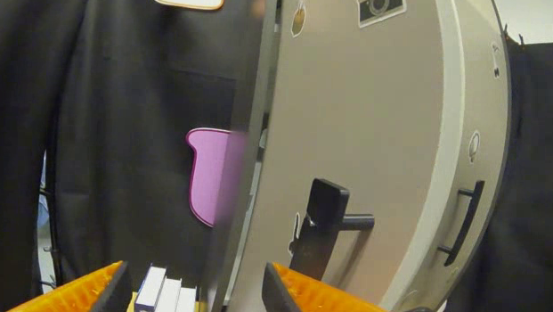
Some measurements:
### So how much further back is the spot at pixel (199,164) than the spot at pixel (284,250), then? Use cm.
About 42.9 cm.

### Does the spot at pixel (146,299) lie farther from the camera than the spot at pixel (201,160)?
No.

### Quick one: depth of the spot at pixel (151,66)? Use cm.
About 60.3 cm.

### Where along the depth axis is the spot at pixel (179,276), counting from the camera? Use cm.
About 72.1 cm.

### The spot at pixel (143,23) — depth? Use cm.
About 56.9 cm.

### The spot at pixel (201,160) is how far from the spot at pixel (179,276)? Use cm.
About 39.7 cm.

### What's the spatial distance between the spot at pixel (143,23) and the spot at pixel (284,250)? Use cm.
About 64.8 cm.

